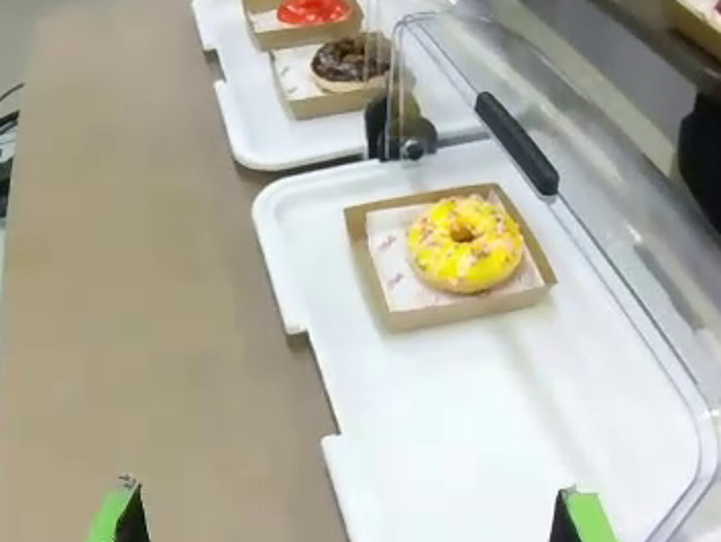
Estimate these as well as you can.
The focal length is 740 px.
depth of the spot at column 381, row 463 (m): 0.476
depth of the spot at column 377, row 494 (m): 0.459
depth of the spot at column 607, row 104 (m): 2.435
